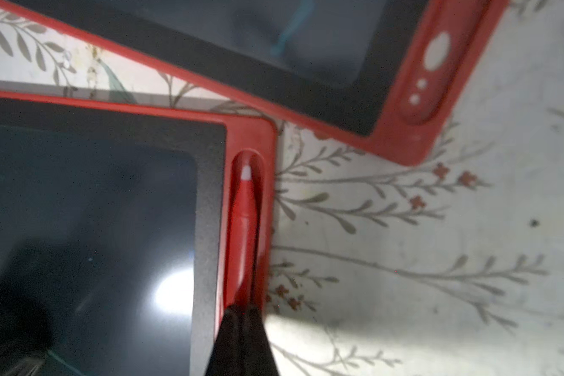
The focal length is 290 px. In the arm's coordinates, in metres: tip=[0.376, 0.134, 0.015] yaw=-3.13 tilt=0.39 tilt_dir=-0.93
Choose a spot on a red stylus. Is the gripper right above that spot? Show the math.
Red stylus: pixel (241, 247)
Where the gripper would land: (250, 312)
Offset right in the image ≈ -0.002 m
Offset up in the image ≈ 0.024 m
Image right, in the arm's axes = (cos(yaw), sin(yaw)) = (cos(-3.13), sin(-3.13)) = (-1.000, -0.012)
Image up, in the arm's axes = (-sin(yaw), cos(yaw)) = (0.012, -1.000)
Move = offset right × image right + offset up × image up = -0.002 × (-1.000, -0.012) + 0.024 × (0.012, -1.000) = (0.002, -0.024) m
Target = tip + move = (0.376, 0.134) + (0.002, -0.024) = (0.378, 0.110) m
Length of the move = √(0.002² + (-0.024)²) = 0.024 m
Lined up (within 0.02 m)? 0.024 ≥ 0.02, so no
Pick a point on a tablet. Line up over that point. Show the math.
Tablet: pixel (49, 202)
Where the gripper would land: (250, 312)
Offset right in the image ≈ -0.080 m
Offset up in the image ≈ 0.031 m
Image right, in the arm's axes = (cos(yaw), sin(yaw)) = (cos(-3.13), sin(-3.13)) = (-1.000, -0.012)
Image up, in the arm's axes = (-sin(yaw), cos(yaw)) = (0.012, -1.000)
Move = offset right × image right + offset up × image up = -0.080 × (-1.000, -0.012) + 0.031 × (0.012, -1.000) = (0.080, -0.030) m
Target = tip + move = (0.376, 0.134) + (0.080, -0.030) = (0.456, 0.104) m
Length of the move = √(0.080² + (-0.030)²) = 0.085 m
Already lined up (within 0.02 m)? 0.085 ≥ 0.02, so no
